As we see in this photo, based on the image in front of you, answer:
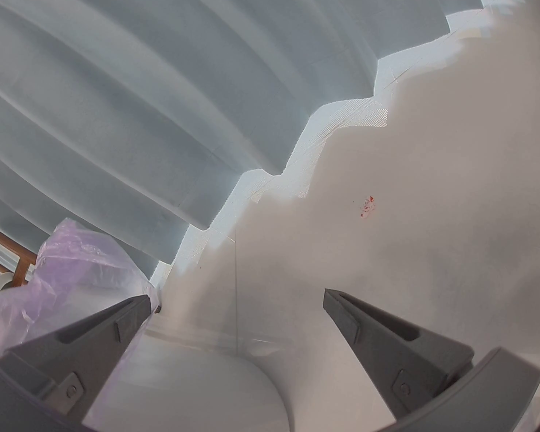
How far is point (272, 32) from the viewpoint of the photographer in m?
0.227

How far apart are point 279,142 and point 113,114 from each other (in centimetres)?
31.2

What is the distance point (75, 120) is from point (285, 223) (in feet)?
1.389

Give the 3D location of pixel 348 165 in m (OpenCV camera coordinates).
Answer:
(0.121, -0.074, 0.277)

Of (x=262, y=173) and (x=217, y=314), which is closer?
(x=217, y=314)

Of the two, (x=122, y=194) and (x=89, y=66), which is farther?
(x=122, y=194)

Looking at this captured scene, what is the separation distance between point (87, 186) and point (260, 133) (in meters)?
0.421

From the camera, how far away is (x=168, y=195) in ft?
1.115

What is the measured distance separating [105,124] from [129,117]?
0.158 feet

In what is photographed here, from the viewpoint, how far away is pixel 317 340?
0.606 feet

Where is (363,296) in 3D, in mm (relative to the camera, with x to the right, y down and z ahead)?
(97, 81, 179)

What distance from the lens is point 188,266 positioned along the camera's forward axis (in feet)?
1.513

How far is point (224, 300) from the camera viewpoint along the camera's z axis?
31.6cm

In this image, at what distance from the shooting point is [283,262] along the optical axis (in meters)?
0.277

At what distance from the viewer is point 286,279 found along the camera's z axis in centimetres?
25.7

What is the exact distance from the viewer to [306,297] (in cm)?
22.3

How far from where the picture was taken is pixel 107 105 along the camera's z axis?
0.751 feet

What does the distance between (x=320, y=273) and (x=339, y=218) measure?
0.247 ft

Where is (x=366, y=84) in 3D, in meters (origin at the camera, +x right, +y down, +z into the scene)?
(0.168, -0.210, 0.259)

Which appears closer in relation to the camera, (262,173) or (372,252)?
(372,252)

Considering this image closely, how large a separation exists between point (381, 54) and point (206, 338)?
625mm
